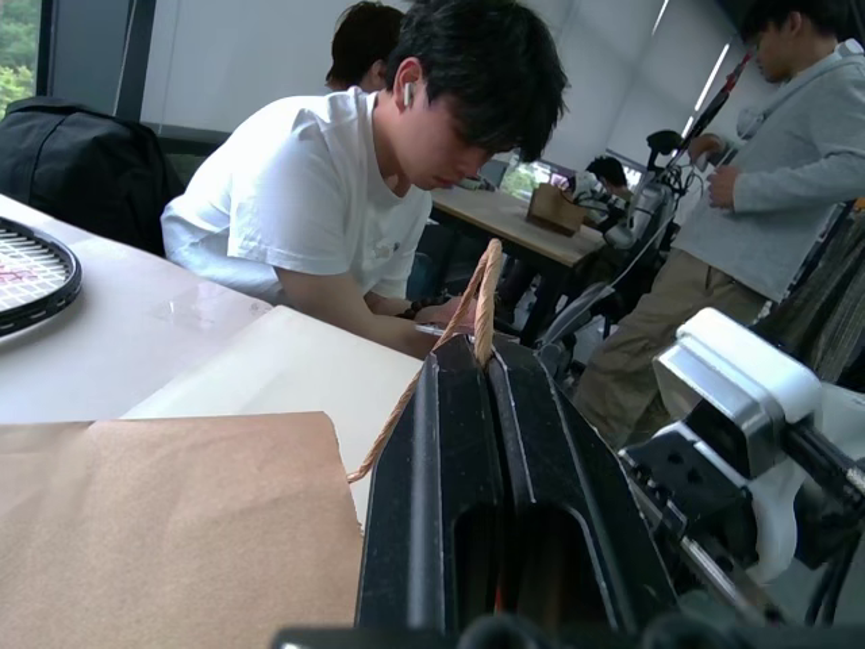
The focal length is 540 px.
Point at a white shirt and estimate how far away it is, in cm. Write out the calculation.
Pixel: (292, 196)
Edge pixels: (290, 98), (299, 271)
Size in the image = √((299 − 290)² + (271 − 98)²) = 173 px
Actual size ≈ 24.1 cm
Depth = focal length × actual size ÷ size in the image = 540 × 24.1 ÷ 173 = 75.2 cm
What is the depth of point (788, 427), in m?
0.184
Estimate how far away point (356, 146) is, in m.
0.750
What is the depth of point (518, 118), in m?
0.655
